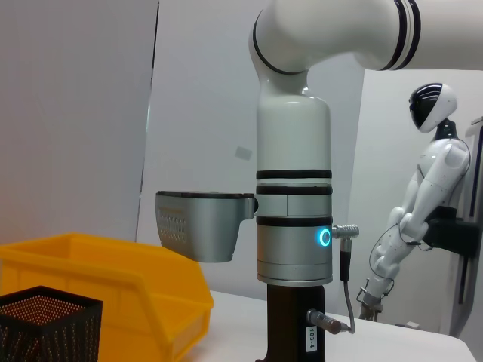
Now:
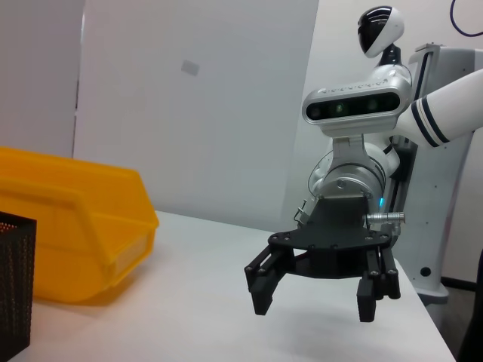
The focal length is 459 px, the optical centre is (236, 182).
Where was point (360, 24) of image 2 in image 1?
[411, 102]
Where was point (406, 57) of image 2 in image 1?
[462, 131]
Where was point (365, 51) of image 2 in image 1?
[419, 127]
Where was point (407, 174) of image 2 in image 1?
[475, 249]
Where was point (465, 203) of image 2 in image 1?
out of view
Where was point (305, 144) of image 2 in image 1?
[363, 220]
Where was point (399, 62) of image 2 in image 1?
[455, 136]
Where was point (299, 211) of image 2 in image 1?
[362, 291]
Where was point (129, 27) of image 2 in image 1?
[188, 120]
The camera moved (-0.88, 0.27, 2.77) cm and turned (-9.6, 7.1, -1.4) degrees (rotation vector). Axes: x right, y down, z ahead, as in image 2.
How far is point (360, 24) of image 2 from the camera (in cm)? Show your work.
Match in image 1: (411, 102)
Lens distortion: small
Corrected for the turn = (411, 102) rotated by (9.6, -7.1, 1.4) degrees = (357, 28)
Shift in y = 28 - 24 = 4 px, too small to triangulate
Depth ≈ 203.2 cm
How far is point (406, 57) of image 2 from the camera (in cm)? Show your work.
Match in image 1: (462, 131)
Lens distortion: small
Corrected for the turn = (462, 131) rotated by (9.6, -7.1, 1.4) degrees = (403, 60)
Shift in x = 403 - 406 = -3 px, too small to triangulate
Depth ≈ 245.3 cm
